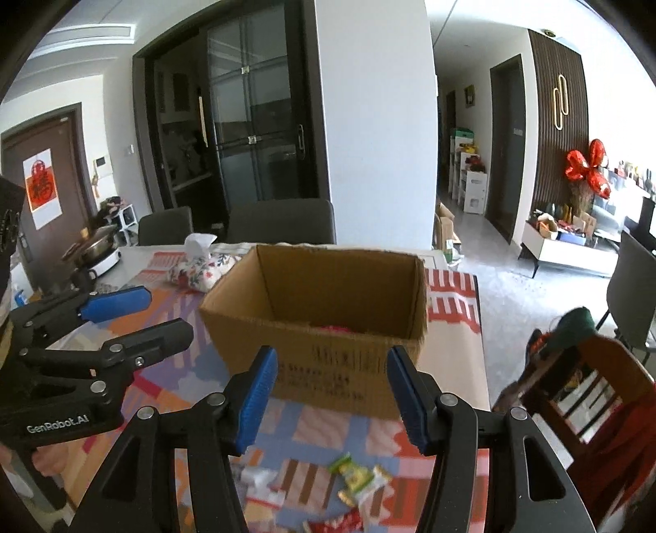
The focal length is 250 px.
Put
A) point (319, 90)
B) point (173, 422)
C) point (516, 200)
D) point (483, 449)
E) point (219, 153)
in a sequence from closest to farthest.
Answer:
point (173, 422), point (483, 449), point (319, 90), point (219, 153), point (516, 200)

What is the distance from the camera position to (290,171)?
143.5 centimetres

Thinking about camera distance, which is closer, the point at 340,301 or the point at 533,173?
the point at 340,301

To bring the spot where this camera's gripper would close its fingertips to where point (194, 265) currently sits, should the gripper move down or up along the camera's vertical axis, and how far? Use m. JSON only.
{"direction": "up", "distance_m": 0.076}

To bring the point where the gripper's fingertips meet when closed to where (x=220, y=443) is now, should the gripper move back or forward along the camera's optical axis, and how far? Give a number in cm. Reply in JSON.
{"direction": "back", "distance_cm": 7.1}

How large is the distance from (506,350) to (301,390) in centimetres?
137.5

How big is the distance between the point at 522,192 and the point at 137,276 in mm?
2855

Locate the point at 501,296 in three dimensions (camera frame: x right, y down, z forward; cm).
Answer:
(122.1, 9.9, 152.9)

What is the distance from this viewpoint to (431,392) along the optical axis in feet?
0.264

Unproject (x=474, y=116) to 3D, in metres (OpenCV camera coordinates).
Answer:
(2.126, -2.487, 2.726)

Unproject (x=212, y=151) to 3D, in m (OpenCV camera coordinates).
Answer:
(-0.814, -0.900, 1.424)

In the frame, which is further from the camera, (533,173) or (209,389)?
(533,173)

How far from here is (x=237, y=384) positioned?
0.086 meters

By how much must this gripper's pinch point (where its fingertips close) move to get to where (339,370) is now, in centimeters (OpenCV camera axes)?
(0.6, 4.5, 9.4)

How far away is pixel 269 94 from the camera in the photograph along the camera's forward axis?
3.842 feet

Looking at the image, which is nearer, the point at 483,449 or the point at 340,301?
the point at 483,449

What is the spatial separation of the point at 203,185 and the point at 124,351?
2.724 metres

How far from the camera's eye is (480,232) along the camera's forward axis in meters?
2.485

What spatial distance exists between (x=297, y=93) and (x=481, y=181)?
2.716 metres

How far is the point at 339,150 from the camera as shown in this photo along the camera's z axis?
1.207 meters

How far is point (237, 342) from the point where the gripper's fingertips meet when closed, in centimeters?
16.0

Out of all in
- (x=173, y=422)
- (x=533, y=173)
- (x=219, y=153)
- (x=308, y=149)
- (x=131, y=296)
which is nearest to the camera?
(x=173, y=422)

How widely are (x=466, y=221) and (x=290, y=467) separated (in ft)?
10.515

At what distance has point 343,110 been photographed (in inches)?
42.42

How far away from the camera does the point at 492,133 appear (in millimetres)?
2283

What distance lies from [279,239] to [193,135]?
288.5 cm

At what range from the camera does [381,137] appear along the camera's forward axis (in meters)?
1.124
